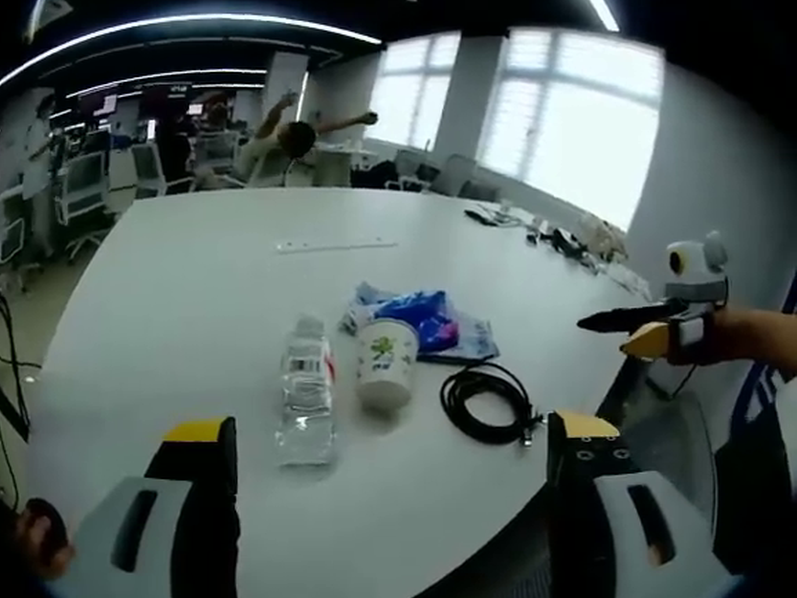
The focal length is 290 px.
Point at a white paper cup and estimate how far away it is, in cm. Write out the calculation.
Location: (387, 341)
Edge pixels: (386, 412), (388, 319)
Size in pixels = sqrt((388 - 386)^2 + (412 - 319)^2) = 93 px
Physical size ≈ 10.1 cm
Distance = focal length * physical size / size in pixels = 290 * 10.1 / 93 = 31.5 cm
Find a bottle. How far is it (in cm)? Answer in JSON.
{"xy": [304, 437], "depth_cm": 24.2}
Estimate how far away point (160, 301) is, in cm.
35.5
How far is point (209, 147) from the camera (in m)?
2.367
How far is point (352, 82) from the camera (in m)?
4.276
